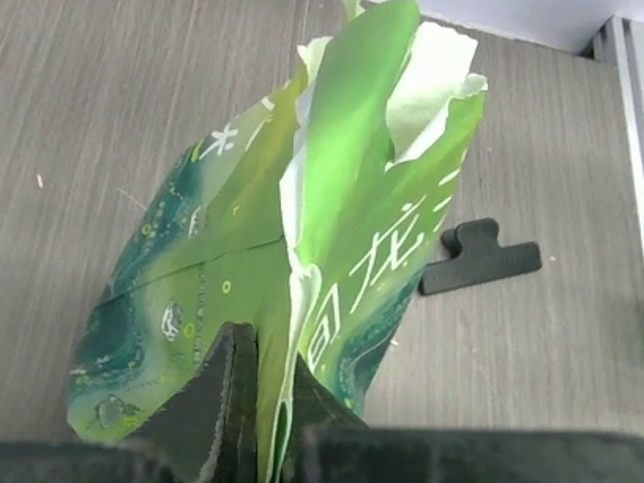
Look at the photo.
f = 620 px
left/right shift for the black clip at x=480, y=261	6.1 in to the right.
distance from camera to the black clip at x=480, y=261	17.3 in.
